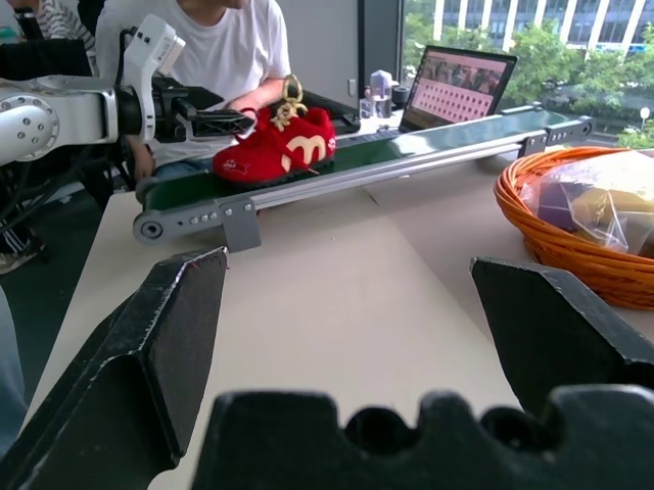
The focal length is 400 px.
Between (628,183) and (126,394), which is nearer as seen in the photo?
(126,394)

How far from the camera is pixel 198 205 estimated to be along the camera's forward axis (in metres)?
0.42

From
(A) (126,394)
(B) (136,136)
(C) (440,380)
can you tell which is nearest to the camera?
(A) (126,394)

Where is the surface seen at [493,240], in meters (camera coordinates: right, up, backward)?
(0.177, 0.006, -0.416)

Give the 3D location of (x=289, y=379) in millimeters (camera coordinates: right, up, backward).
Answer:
(-23, -96, -291)

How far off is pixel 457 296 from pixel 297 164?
22.5 centimetres

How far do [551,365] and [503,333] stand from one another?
18mm

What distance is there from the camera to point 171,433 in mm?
66

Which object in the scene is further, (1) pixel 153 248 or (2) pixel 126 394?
(1) pixel 153 248

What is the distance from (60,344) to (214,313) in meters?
0.34

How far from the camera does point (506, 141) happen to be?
545 millimetres

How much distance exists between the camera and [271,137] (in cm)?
43.8

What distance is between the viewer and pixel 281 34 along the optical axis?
3.197 ft

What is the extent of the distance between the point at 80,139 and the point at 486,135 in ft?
1.63

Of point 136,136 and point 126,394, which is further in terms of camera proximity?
point 136,136

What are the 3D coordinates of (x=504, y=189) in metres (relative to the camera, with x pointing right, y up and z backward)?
(0.175, 0.054, -0.386)

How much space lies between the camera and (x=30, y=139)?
1.138 feet

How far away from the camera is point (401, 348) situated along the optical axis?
0.31 meters

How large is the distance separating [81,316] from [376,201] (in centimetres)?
34.1

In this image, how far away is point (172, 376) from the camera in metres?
0.07

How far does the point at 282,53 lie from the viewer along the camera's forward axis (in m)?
0.99

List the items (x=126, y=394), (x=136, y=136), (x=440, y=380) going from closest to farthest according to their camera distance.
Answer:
(x=126, y=394)
(x=440, y=380)
(x=136, y=136)

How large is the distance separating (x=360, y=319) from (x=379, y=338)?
0.03 metres
